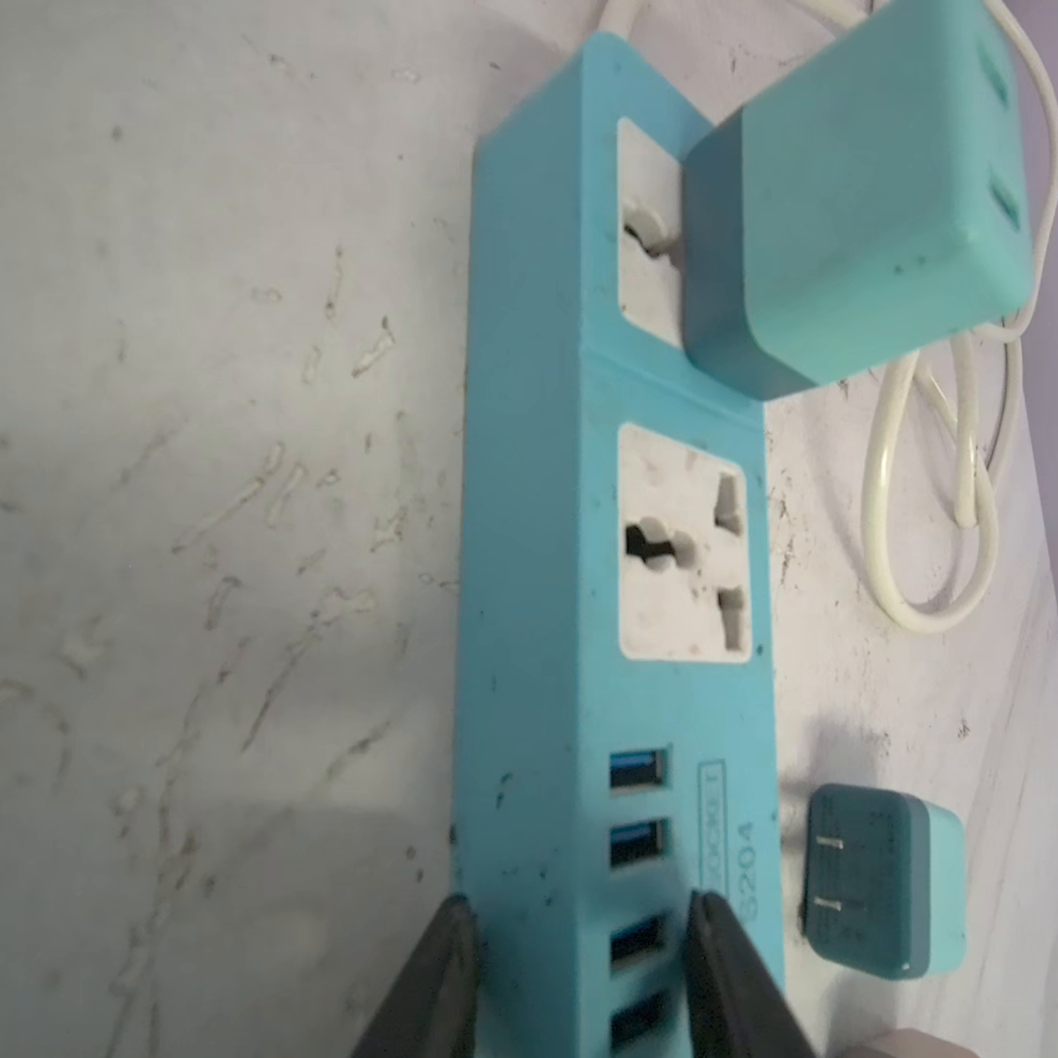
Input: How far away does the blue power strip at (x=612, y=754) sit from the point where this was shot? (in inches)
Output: Roughly 3.6 inches
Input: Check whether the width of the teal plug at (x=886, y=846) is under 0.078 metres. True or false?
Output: True
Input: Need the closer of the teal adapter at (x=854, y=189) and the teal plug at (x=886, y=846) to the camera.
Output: The teal adapter
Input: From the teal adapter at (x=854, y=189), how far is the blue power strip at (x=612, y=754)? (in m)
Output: Roughly 0.081 metres
